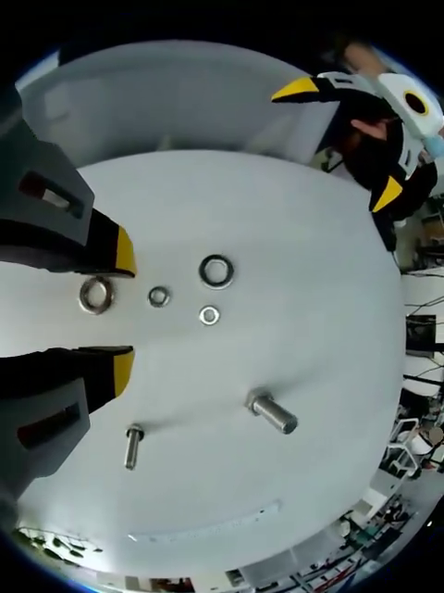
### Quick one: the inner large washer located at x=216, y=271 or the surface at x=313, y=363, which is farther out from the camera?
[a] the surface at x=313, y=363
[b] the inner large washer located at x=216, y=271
a

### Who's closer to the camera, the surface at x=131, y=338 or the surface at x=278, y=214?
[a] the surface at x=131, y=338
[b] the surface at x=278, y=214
a

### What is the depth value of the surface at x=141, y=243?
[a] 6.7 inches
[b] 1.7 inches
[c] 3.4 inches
a

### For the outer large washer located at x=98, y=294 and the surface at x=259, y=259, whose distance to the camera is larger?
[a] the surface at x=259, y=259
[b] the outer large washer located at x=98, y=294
a

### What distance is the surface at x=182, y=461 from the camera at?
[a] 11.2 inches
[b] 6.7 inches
b

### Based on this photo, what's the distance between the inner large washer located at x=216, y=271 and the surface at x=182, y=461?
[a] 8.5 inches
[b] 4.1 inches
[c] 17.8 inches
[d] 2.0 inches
a

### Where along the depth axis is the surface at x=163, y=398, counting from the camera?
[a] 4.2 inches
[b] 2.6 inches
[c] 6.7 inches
c

